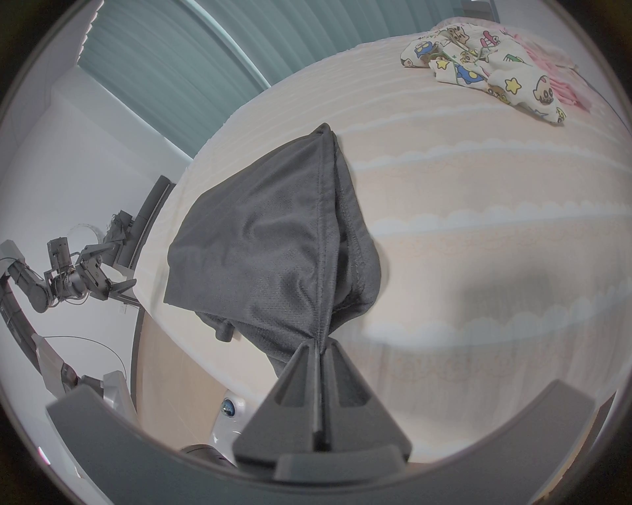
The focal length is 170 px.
If I'm looking through this camera, how far away is the surface at <200, 119>?
Options: 3.007 metres | 6.522 metres | 1.387 metres
-> 1.387 metres
camera to the surface at <270, 381> distance pls
Options: 0.242 metres | 0.025 metres | 0.113 metres | 0.053 metres
-> 0.113 metres
Next, the distance between the surface at <370, 115> and the surface at <372, 158>.
Options: 0.097 metres | 0.210 metres | 0.143 metres
-> 0.097 metres
I need the depth offset of the surface at <370, 115> relative to the surface at <299, 261>, please.
Options: 0.036 metres | 0.067 metres | 0.019 metres
-> 0.067 metres
